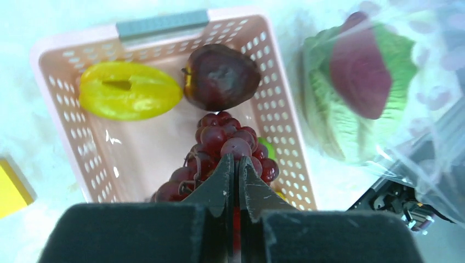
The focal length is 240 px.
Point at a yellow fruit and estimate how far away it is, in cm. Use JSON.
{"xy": [130, 91], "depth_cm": 22.1}
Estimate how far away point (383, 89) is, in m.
0.224
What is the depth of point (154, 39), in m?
0.217
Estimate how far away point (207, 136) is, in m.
0.160
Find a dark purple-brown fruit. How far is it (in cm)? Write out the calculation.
Pixel: (221, 76)
Opposite edges: (187, 63), (251, 97)
Apparent size = sqrt((251 - 187)^2 + (97 - 63)^2) = 72 px
True size: about 7.3 cm
Depth = focal length * true size / apparent size = 240 * 7.3 / 72 = 24.3 cm
